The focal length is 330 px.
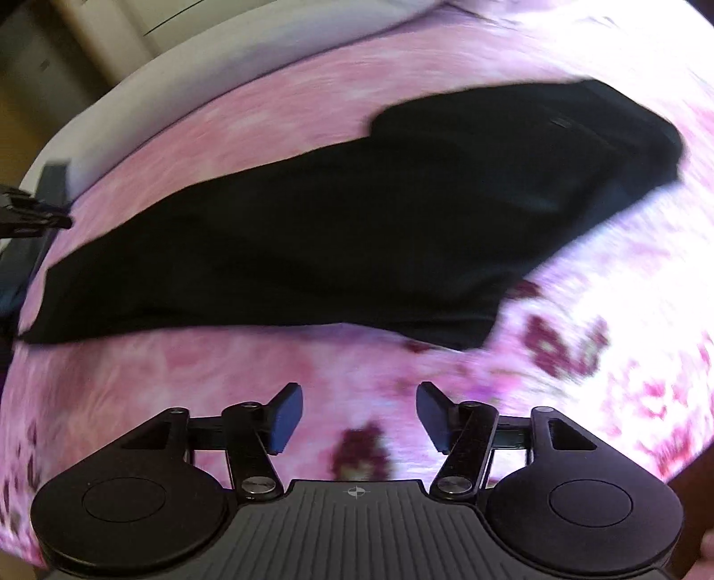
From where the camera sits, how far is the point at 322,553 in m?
0.04

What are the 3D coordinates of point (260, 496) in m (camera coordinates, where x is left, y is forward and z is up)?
(0.016, 0.054, -0.036)

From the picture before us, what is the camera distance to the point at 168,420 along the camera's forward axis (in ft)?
0.26

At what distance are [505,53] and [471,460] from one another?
20.16 inches

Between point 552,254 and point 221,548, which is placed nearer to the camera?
point 221,548

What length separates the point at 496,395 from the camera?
0.546ft

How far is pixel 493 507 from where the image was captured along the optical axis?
0.156ft

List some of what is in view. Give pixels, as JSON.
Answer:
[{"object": "pink floral bedspread", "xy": [223, 392]}, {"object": "long black garment", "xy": [357, 232]}]

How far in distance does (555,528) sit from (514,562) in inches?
0.42

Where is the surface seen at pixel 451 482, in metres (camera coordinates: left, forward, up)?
(-0.021, 0.056, -0.035)

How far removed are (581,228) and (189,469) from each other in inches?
10.11

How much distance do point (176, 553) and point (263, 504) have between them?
2.0 cm

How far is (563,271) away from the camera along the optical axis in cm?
18.4

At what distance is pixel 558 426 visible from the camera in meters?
0.07

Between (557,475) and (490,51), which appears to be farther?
(490,51)

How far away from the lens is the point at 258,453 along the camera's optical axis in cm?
6.8

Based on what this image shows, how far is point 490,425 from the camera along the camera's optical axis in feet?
0.26

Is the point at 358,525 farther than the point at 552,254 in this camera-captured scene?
No
